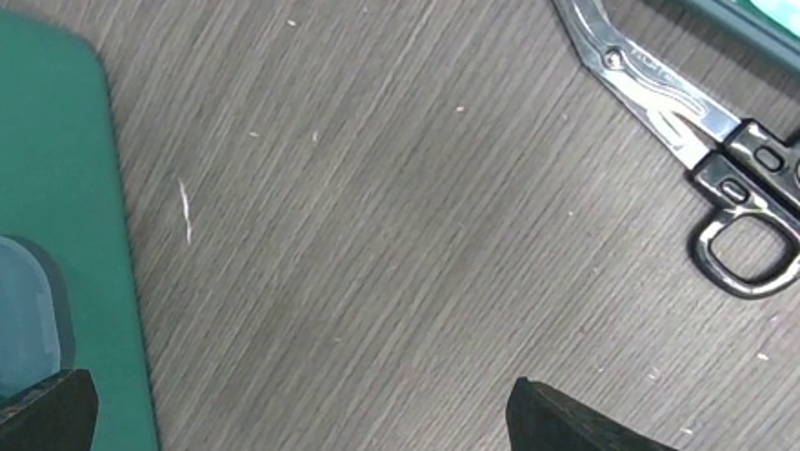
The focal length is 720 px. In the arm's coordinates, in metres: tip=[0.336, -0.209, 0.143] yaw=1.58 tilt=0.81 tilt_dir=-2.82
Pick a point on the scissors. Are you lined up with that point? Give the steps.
Scissors: at (742, 168)
Spot straight below the gripper: (406, 314)
Offset right in the picture ≈ 0.107 m
Offset up in the picture ≈ 0.053 m
Picture right, in the arm's axes = (cos(yaw), sin(yaw)) = (cos(1.58), sin(1.58)) = (-0.009, 1.000)
Picture up, in the arm's axes = (-sin(yaw), cos(yaw)) = (-1.000, -0.009)
Move = offset right × picture right + offset up × picture up = 0.107 × (-0.009, 1.000) + 0.053 × (-1.000, -0.009) = (-0.054, 0.107) m
Target = tip + move = (0.336, -0.209) + (-0.054, 0.107) = (0.282, -0.102) m
Length of the move = √((-0.054)² + 0.107²) = 0.120 m
Lined up (within 0.02 m)? 0.120 ≥ 0.02, so no
